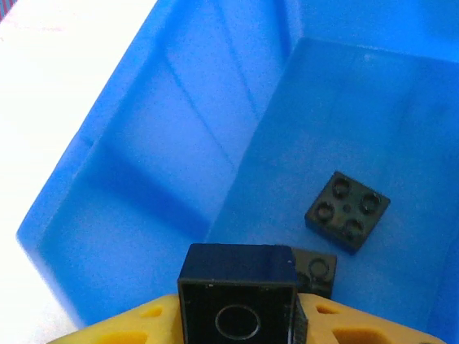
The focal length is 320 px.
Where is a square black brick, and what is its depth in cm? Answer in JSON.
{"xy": [238, 317], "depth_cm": 8.5}
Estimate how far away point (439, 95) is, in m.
0.192
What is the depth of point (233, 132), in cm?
18.6
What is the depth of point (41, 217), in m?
0.097
